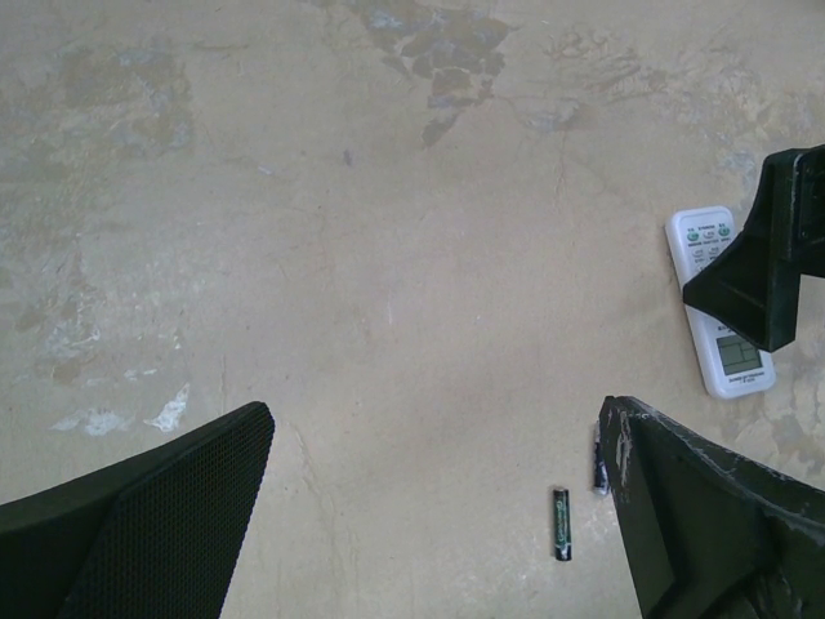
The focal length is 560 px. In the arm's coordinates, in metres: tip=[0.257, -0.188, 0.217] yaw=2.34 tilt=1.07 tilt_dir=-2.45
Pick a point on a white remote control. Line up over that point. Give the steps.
White remote control: at (739, 370)
Spot straight below the gripper: (404, 423)
Gap right in the picture ≈ 0.221 m
Gap up in the picture ≈ 0.036 m
Picture right, in the arm's axes = (cos(yaw), sin(yaw)) = (cos(2.34), sin(2.34)) = (-0.696, 0.718)
Picture up, in the arm's axes = (-sin(yaw), cos(yaw)) = (-0.718, -0.696)
Move = gap right * picture right + gap up * picture up = 0.221 * (-0.696, 0.718) + 0.036 * (-0.718, -0.696) = (-0.180, 0.134) m
New position = tip + move = (0.257, -0.188) + (-0.180, 0.134) = (0.077, -0.054) m
Distance to move = sqrt((-0.180)^2 + 0.134^2) = 0.224 m
Already lined up (within 0.02 m)? 0.224 >= 0.02, so no
